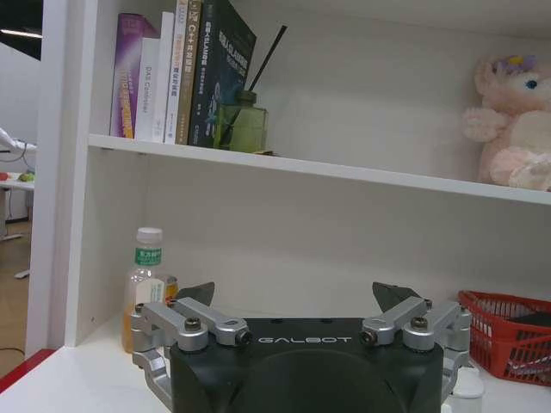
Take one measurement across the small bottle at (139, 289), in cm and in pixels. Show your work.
Physical span ≈ 6.0 cm
Edges: (125, 289), (163, 291)
Span in the image = √((163 − 125)² + (291 − 289)²) = 38 px
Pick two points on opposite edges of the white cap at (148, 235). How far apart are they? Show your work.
Physical span ≈ 4.1 cm
Edges: (136, 235), (162, 235)
Span in the image = 162 − 136 = 26 px
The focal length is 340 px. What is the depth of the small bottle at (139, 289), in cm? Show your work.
Depth = focal length × physical span ÷ span in the image = 340 × 6.0 ÷ 38 = 53.7 cm
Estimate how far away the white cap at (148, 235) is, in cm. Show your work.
Depth = focal length × physical span ÷ span in the image = 340 × 4.1 ÷ 26 = 53.6 cm
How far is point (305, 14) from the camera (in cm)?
71.3
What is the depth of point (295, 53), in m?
0.72
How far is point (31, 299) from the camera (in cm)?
79.0
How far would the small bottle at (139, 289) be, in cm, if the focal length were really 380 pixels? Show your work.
Depth = focal length × physical span ÷ span in the image = 380 × 6.0 ÷ 38 = 60.0 cm
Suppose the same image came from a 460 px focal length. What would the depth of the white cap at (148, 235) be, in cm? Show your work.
Depth = focal length × physical span ÷ span in the image = 460 × 4.1 ÷ 26 = 72.5 cm
